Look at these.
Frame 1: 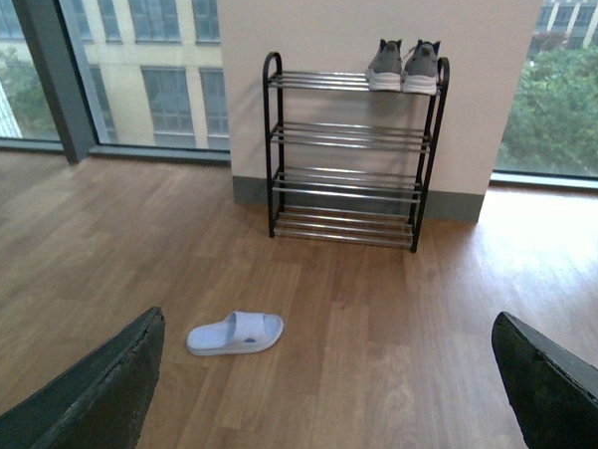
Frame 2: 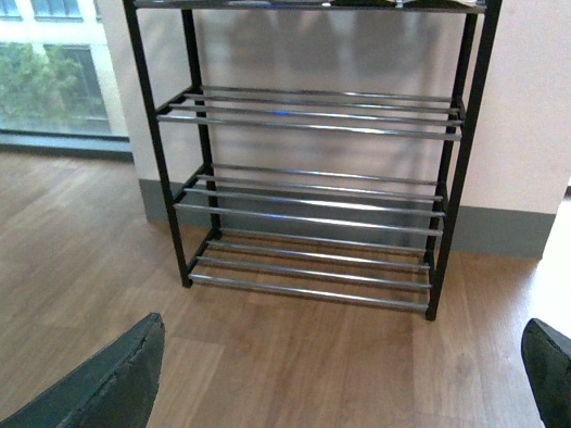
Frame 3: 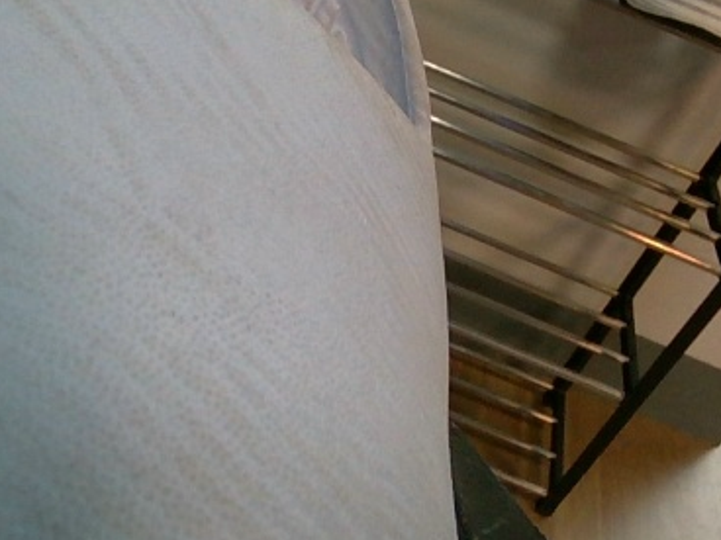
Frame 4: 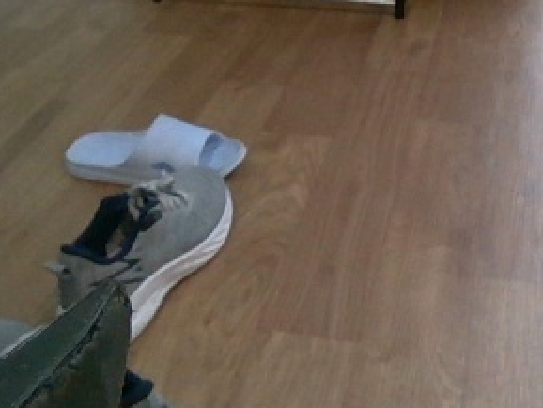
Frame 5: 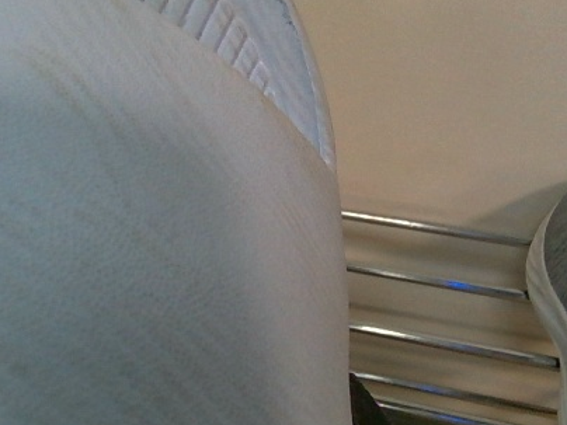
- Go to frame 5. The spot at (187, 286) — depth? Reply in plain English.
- 6.5 centimeters or so.
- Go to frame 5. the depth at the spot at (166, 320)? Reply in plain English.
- It's about 6.2 centimeters away.
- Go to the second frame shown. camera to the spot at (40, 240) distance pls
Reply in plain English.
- Around 107.8 centimeters.
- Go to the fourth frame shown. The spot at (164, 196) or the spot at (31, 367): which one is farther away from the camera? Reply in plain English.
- The spot at (164, 196) is further away.
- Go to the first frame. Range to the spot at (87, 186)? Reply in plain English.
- Maybe 160.8 centimeters.
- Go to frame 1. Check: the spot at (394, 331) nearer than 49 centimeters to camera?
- No
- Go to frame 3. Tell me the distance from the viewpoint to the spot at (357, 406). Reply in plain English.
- About 6.7 centimeters.
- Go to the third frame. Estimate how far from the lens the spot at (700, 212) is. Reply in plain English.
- It's roughly 69.3 centimeters from the lens.
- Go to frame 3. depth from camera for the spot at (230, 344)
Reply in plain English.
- Estimated at 6.1 centimeters.
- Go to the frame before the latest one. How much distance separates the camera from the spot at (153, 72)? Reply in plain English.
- I'd say 125.8 centimeters.
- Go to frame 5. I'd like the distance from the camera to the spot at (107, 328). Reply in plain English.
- 6.0 centimeters, roughly.
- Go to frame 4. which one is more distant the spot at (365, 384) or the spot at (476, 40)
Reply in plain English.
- the spot at (476, 40)
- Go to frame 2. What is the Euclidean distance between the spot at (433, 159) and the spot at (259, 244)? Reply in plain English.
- Somewhere around 42.4 centimeters.
